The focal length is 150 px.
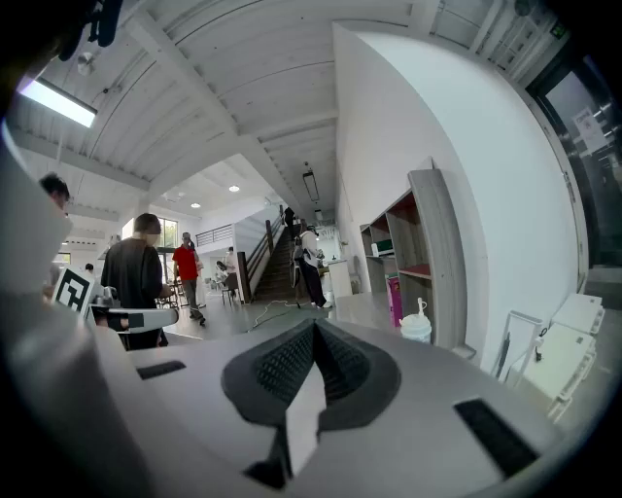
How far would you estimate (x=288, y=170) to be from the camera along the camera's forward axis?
269.0cm

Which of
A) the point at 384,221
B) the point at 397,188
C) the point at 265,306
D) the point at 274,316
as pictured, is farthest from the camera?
the point at 265,306

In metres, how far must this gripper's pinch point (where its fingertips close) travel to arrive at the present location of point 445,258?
0.452

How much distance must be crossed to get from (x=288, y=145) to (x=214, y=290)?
4706 mm

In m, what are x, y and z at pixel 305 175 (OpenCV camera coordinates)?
(-0.162, -1.260, 2.397)

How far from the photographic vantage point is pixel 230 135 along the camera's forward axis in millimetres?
1385

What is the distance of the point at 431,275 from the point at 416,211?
34.2 centimetres

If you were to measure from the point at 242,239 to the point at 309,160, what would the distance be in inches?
101.24

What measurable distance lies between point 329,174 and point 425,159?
2969 millimetres

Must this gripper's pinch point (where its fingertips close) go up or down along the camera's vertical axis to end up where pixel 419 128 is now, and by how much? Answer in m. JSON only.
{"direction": "up", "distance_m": 0.484}

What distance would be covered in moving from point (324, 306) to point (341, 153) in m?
2.471

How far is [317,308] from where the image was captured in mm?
2411

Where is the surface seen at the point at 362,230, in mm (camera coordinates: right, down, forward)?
(405, -154, 1224)

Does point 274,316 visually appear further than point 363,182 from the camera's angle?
Yes

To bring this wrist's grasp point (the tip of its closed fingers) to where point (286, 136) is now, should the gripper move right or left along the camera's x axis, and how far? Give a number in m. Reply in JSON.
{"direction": "left", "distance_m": 0.415}

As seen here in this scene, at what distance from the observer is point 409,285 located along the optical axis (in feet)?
1.911

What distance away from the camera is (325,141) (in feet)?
6.757

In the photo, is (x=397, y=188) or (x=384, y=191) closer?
(x=397, y=188)

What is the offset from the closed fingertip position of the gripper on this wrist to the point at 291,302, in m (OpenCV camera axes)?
(-0.497, 1.112, 2.857)

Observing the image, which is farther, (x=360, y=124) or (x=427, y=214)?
(x=360, y=124)

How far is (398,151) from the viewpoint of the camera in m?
0.561

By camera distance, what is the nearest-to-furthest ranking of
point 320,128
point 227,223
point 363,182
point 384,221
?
point 384,221, point 363,182, point 320,128, point 227,223

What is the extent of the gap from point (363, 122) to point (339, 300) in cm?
139.6

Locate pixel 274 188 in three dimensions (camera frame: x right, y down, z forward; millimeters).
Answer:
(-851, -1257, 2903)

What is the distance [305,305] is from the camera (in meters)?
2.645

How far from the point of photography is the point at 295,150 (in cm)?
215.8

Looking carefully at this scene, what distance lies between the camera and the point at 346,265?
7.203ft
